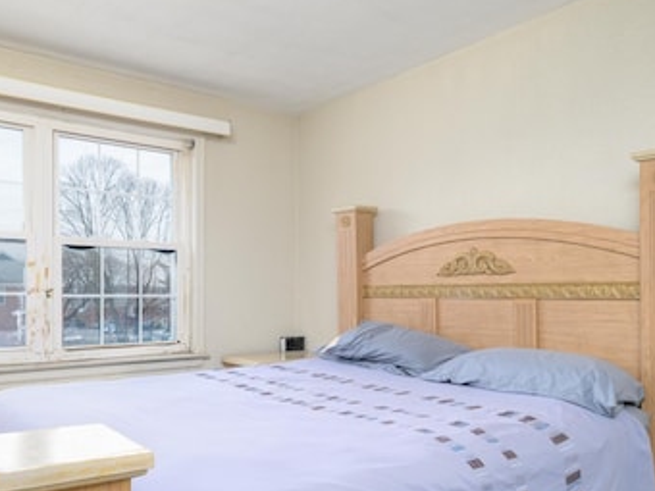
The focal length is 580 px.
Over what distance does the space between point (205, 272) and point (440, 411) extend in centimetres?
215

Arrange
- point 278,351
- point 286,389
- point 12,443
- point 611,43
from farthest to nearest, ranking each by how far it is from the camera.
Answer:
point 278,351 → point 611,43 → point 286,389 → point 12,443

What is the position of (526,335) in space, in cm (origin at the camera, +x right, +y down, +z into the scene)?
(89, 43, 279)

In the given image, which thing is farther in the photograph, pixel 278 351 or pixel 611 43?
pixel 278 351

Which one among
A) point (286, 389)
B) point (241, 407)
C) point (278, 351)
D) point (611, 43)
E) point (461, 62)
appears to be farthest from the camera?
point (278, 351)

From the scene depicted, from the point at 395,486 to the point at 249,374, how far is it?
4.80ft

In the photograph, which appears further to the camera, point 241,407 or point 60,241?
point 60,241

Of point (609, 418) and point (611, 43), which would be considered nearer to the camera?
point (609, 418)

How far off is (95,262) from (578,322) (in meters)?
2.56

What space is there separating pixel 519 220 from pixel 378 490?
1.95 metres

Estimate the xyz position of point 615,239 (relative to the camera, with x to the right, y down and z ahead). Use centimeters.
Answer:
(115, -1, 258)

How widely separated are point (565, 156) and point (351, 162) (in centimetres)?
141

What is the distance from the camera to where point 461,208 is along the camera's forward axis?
3.31m

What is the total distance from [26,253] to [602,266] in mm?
2834

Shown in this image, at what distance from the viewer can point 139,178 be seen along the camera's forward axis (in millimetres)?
3569

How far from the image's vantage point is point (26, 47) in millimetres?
2962

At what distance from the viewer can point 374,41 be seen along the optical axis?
320 cm

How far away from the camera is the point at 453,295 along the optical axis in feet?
10.2

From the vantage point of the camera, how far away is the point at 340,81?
3767 mm

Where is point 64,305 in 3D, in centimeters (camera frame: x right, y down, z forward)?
(-153, 35, 315)

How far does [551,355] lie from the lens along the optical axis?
2384 millimetres

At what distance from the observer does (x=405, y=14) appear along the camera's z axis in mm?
2929

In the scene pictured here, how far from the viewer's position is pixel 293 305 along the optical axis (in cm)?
426
